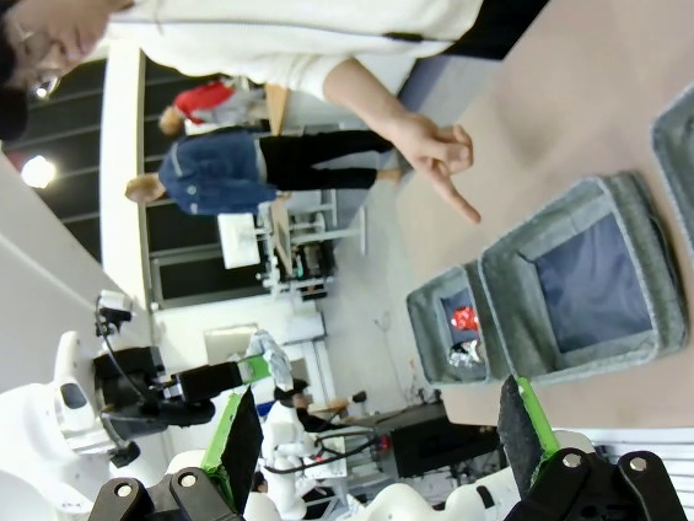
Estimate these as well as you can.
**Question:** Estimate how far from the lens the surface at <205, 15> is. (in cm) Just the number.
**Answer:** 55.0

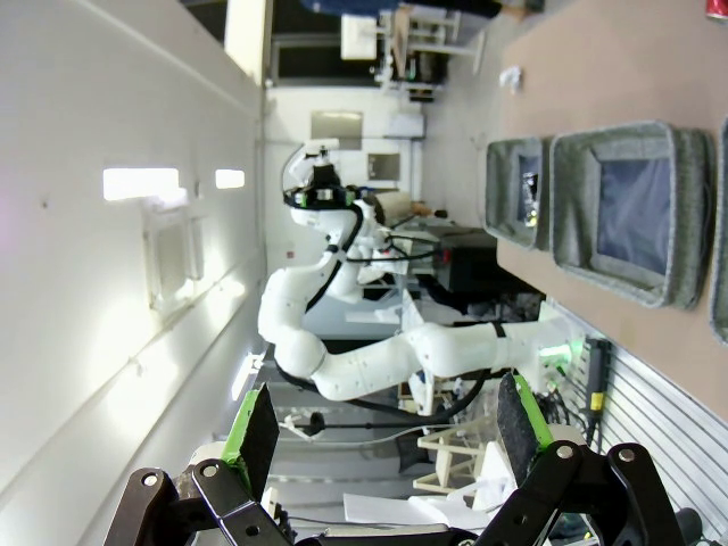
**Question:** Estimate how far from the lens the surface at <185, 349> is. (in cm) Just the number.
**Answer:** 332.0

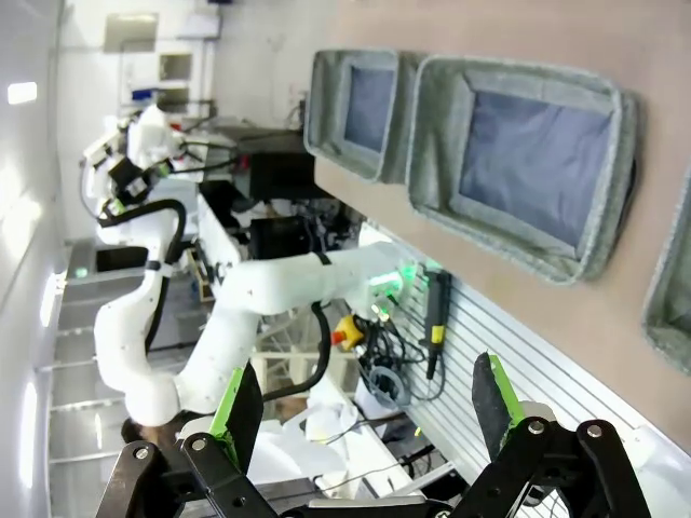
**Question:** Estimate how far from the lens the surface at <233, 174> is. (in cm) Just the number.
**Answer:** 196.8

